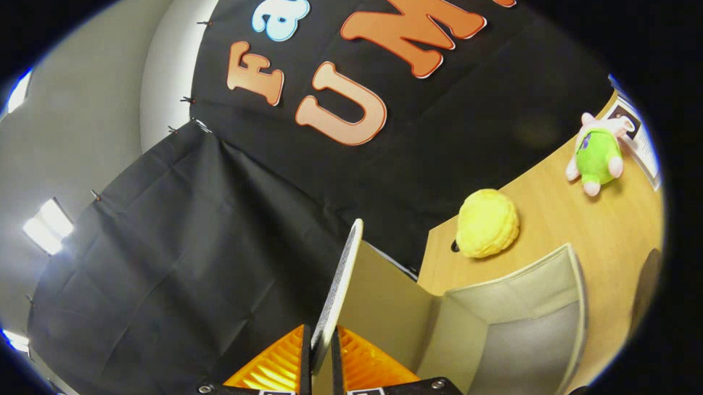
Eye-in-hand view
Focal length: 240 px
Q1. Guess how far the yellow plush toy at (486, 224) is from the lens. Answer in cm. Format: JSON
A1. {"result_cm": 43.1}

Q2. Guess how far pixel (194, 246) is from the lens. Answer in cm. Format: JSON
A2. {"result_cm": 70.7}

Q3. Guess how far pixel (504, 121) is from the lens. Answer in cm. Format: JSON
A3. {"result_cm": 53.7}

